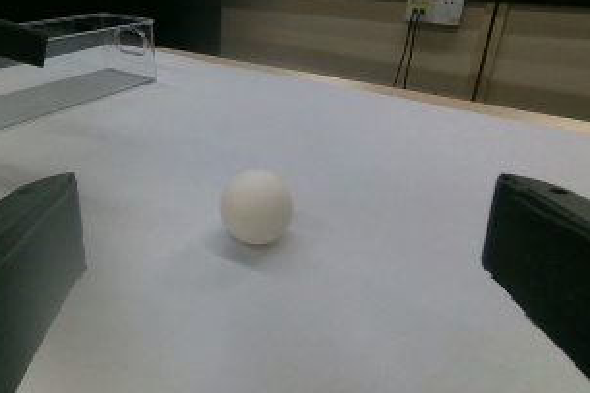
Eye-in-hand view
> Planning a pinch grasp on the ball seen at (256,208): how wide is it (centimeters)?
3.8
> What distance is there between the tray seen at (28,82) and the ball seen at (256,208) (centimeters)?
28.2
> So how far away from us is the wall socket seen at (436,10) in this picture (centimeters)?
138.0
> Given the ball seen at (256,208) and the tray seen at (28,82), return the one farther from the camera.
tray
